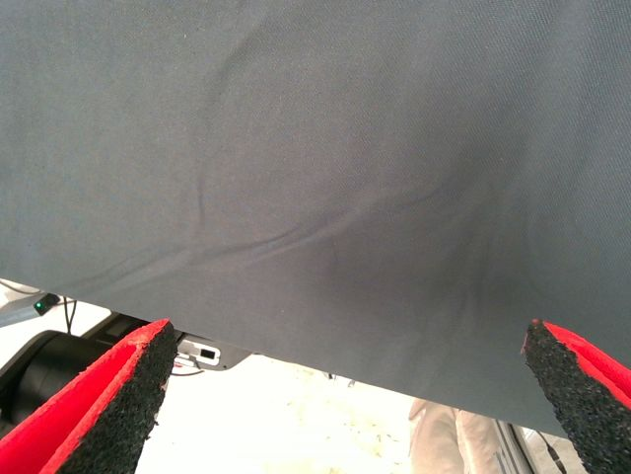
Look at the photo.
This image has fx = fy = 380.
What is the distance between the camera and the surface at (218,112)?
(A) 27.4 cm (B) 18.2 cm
(B) 18.2 cm
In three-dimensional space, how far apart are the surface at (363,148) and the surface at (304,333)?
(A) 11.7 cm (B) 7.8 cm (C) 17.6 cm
(A) 11.7 cm
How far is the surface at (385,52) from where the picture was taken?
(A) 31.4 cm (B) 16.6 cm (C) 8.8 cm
(B) 16.6 cm
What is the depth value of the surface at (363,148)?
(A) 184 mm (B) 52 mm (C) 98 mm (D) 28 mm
(A) 184 mm
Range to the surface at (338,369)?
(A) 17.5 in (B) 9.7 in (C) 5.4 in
(B) 9.7 in
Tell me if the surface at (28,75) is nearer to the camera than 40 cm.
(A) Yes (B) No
(A) Yes
